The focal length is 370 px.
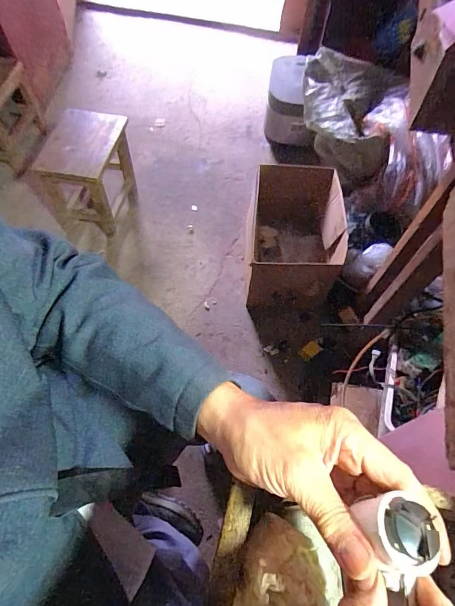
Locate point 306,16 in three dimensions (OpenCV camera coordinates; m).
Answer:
(0.423, -1.544, 2.013)

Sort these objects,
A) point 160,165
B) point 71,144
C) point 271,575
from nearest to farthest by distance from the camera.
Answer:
point 271,575
point 71,144
point 160,165

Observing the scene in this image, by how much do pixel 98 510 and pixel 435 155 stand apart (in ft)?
4.038

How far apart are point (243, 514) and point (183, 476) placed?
2.345 feet

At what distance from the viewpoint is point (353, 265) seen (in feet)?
3.604

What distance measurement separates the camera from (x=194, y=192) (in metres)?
1.439

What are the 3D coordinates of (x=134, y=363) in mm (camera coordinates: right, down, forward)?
(-77, 51, 310)

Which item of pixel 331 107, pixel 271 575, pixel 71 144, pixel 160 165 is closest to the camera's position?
pixel 271 575

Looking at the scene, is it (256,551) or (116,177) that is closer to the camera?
(256,551)

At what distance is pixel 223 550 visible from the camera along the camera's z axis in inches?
10.56

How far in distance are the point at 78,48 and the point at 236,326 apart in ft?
4.570

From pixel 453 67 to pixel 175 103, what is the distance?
3.981 ft

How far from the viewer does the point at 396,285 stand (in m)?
0.817

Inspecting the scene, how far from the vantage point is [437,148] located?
1111mm

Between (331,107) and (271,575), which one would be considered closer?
(271,575)

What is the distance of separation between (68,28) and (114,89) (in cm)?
29.3

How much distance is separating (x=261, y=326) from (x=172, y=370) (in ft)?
2.982

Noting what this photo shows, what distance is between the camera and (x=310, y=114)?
123.8 cm

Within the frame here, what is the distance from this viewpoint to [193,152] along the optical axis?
1.492 m

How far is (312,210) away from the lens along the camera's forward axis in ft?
3.803

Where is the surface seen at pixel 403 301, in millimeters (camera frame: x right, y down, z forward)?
(393, -3, 833)

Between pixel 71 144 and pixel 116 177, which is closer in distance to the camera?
pixel 71 144

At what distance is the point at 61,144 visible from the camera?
42.47 inches
